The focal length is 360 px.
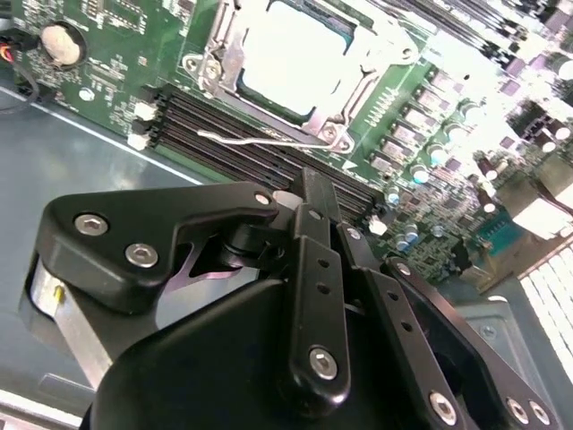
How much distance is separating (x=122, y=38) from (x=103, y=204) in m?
0.146

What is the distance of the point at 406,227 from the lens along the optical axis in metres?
0.231

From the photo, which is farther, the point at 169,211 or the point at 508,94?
the point at 508,94

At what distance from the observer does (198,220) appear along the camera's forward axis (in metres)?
0.093

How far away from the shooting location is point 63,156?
197mm

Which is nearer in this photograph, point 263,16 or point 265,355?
point 265,355

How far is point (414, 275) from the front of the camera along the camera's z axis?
123mm

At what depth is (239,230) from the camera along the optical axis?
0.109m

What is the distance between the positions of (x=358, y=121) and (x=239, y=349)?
0.509 ft

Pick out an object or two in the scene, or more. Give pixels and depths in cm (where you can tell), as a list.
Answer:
- cpu (299,48): 17.0 cm
- wire lever (260,140)

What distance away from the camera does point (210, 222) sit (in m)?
0.098

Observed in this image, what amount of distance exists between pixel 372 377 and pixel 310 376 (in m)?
0.022

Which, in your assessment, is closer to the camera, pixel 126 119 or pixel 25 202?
pixel 25 202

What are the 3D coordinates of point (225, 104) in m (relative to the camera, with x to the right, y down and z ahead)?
(-0.034, -0.060, 0.198)

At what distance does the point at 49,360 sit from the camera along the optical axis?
11.7cm

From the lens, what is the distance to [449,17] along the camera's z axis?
0.517ft

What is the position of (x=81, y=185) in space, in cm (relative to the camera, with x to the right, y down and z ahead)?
(-11.1, -1.4, 19.0)

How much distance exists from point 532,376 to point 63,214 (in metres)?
0.195
